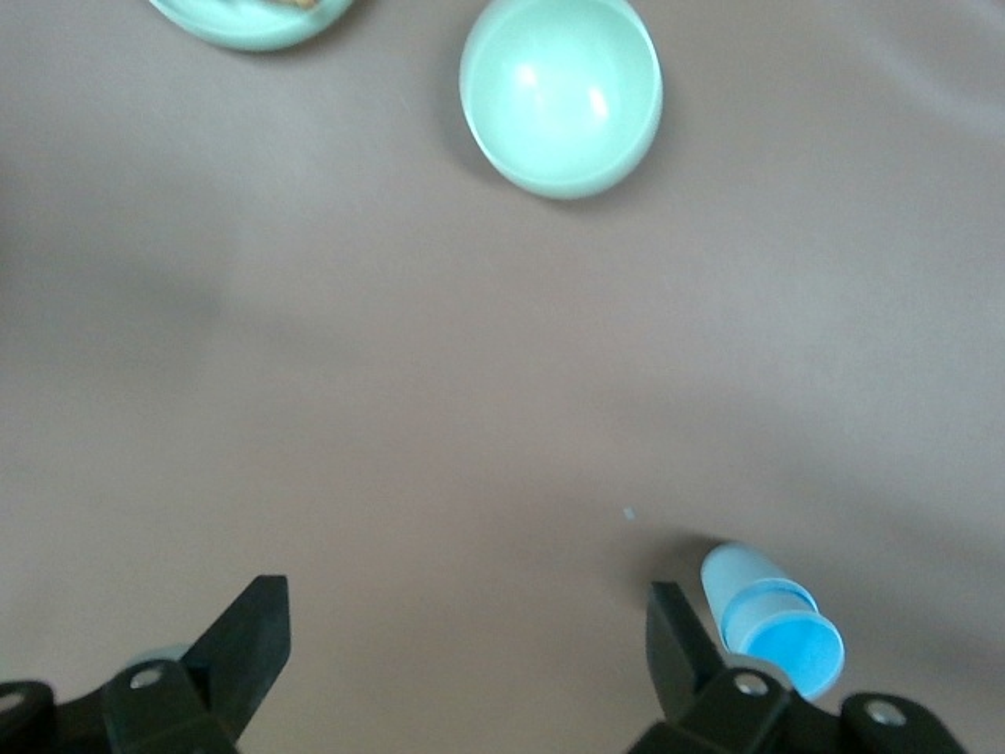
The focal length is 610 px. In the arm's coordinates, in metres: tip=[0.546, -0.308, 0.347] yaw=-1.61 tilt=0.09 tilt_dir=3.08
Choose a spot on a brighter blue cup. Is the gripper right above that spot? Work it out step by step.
Brighter blue cup: at (765, 613)
Where the gripper would land: (495, 385)
Gap right in the image: about 0.190 m
Gap up in the image: about -0.150 m
Image right, in the arm's axes = (cos(yaw), sin(yaw)) = (cos(-1.61), sin(-1.61)) = (-0.039, -0.999)
Image up, in the arm's axes = (-sin(yaw), cos(yaw)) = (0.999, -0.039)
Move = gap right * image right + gap up * image up = 0.190 * (-0.039, -0.999) + (-0.150) * (0.999, -0.039) = (-0.157, -0.184) m
New position = tip + move = (0.546, -0.308) + (-0.157, -0.184) = (0.389, -0.492) m
Distance to move = sqrt((-0.157)^2 + (-0.184)^2) = 0.242 m
Lined up (within 0.02 m)? 0.242 >= 0.02, so no
